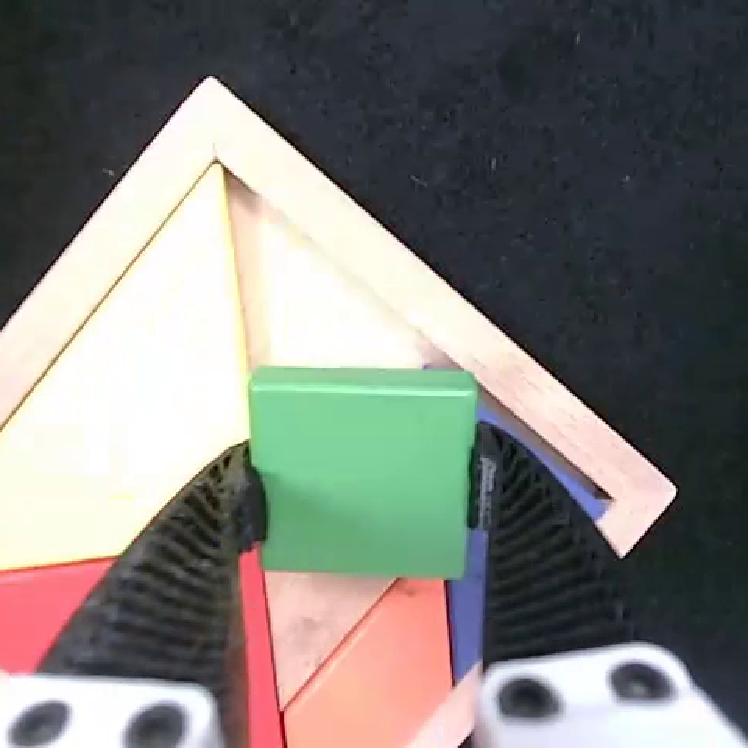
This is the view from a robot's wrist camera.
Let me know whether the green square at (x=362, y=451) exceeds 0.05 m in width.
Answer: no
